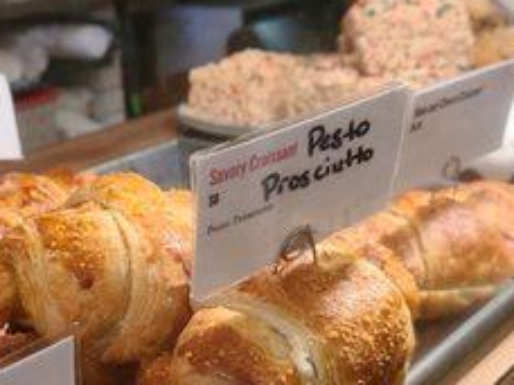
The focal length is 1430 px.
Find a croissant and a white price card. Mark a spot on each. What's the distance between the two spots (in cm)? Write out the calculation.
Croissant: pixel (269, 377), depth: about 53.1 cm
White price card: pixel (291, 185), depth: about 57.5 cm
Difference in the image plane: about 7.2 cm
Depth difference = 57.5 - 53.1 = 4.4 cm
Straight-line distance = sqrt(difference in the image plane^2 + depth difference^2) = sqrt(7.2^2 + 4.4^2) = 8.4 cm
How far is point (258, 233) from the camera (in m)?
0.565
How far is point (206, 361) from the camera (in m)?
0.538
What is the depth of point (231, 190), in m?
0.544
